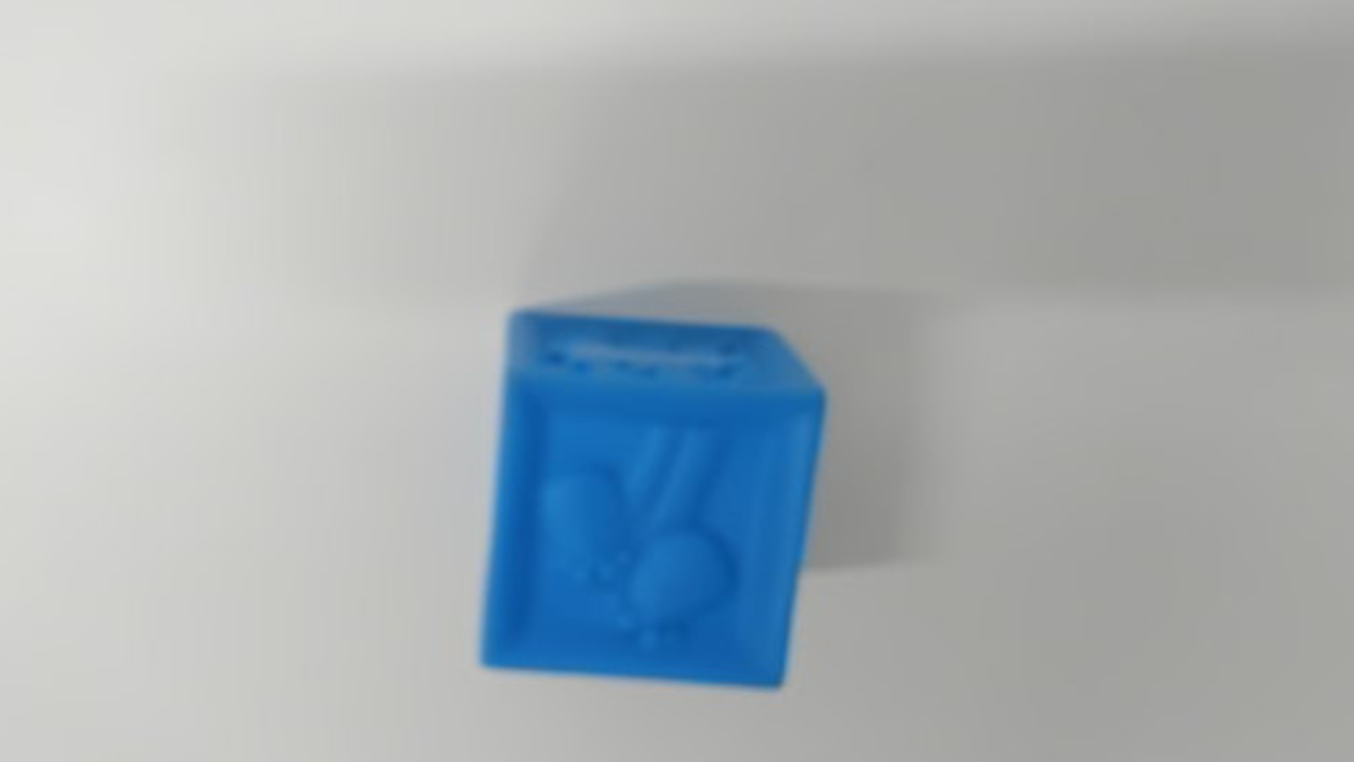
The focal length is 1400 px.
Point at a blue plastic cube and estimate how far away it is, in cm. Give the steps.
Position in the image: (660, 440)
Edge pixels: (499, 486), (806, 512)
Span in pixels = sqrt((806 - 499)**2 + (512 - 486)**2) = 308 px
True span ~ 5.2 cm
Distance = focal length * true span / span in pixels = 1400 * 5.2 / 308 = 23.6 cm
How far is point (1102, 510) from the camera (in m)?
0.292
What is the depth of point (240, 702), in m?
0.300
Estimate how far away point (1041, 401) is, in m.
0.286
